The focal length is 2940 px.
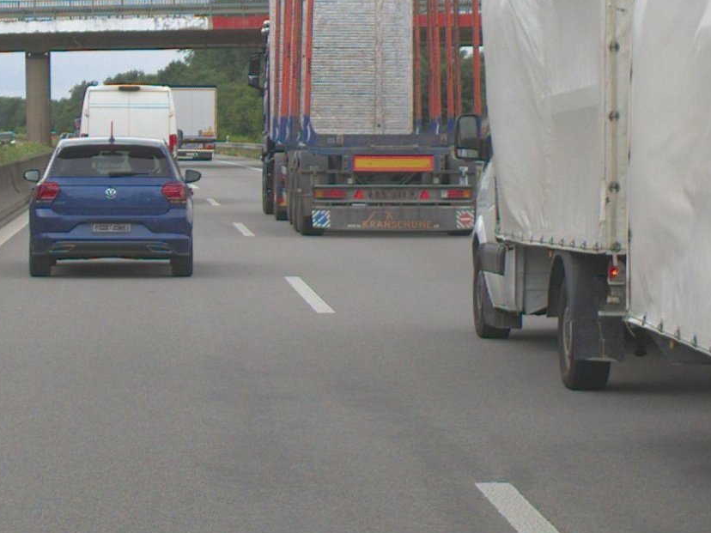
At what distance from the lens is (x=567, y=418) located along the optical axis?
1582cm

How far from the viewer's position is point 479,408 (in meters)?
16.4

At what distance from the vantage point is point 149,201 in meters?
28.6

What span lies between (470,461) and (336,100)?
88.6 feet

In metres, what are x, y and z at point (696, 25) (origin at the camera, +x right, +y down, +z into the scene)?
(1.69, -1.19, 14.66)

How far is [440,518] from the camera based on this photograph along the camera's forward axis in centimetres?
1182

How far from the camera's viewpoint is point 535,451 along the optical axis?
14.1 meters

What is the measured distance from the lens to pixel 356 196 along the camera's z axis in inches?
1591

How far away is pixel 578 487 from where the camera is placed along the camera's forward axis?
41.7ft

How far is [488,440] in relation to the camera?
14.6m

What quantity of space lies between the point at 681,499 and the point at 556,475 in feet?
3.31

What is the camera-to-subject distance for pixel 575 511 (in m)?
12.0

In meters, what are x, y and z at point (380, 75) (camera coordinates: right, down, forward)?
(0.43, -3.27, 50.49)

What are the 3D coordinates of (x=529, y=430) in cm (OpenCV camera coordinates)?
(88, 83, 1512)
